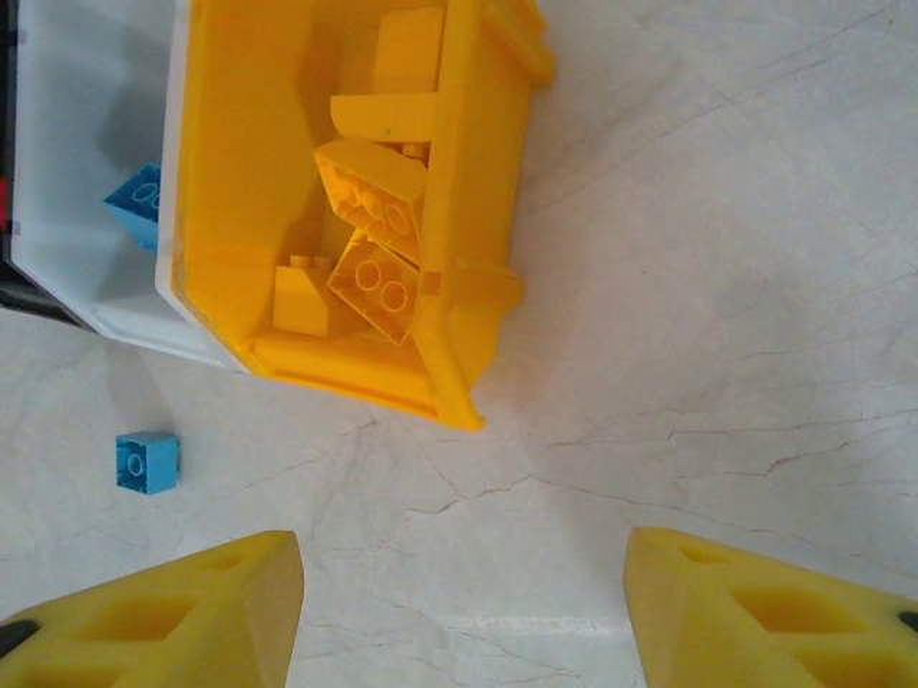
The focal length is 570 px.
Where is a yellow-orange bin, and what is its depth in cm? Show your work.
Location: (355, 128)
Edge pixels: (178, 189), (513, 216)
Span in pixels = √((513 - 178)² + (216 - 189)²) = 336 px
Physical span ≈ 13.1 cm
Depth = focal length × physical span / span in pixels = 570 × 13.1 / 336 = 22.2 cm
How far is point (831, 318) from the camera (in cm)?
18.9
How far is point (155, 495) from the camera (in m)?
0.362
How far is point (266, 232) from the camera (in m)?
0.250
